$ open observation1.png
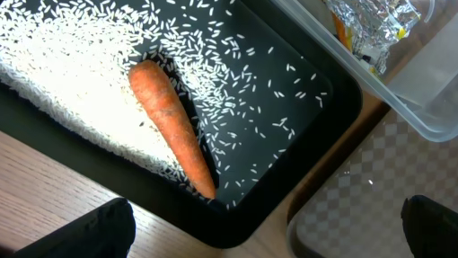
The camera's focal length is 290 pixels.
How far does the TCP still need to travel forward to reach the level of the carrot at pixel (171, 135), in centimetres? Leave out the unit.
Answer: 13
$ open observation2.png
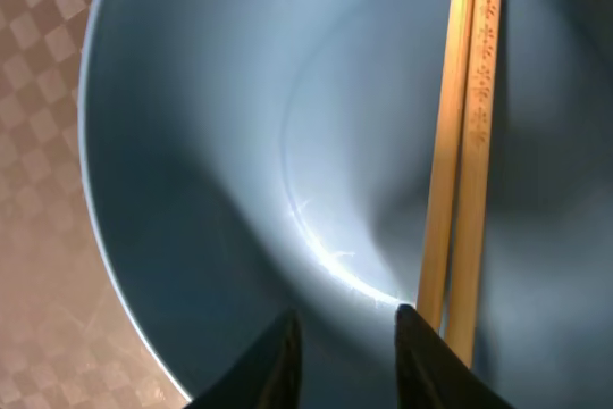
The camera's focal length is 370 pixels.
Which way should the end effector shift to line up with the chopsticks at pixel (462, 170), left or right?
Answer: right
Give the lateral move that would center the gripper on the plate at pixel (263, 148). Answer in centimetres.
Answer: left: 3
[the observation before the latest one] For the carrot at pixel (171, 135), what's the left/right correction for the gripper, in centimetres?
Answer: left: 8
